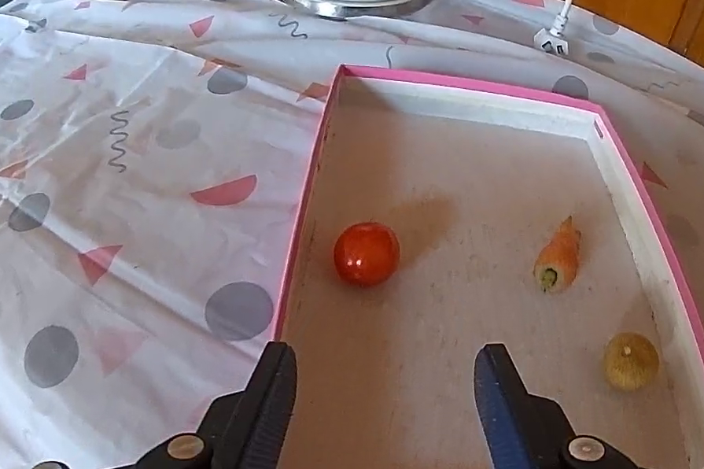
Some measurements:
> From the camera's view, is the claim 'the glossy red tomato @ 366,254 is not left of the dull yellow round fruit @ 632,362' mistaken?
yes
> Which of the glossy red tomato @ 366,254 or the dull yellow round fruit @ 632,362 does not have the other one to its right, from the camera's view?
the dull yellow round fruit
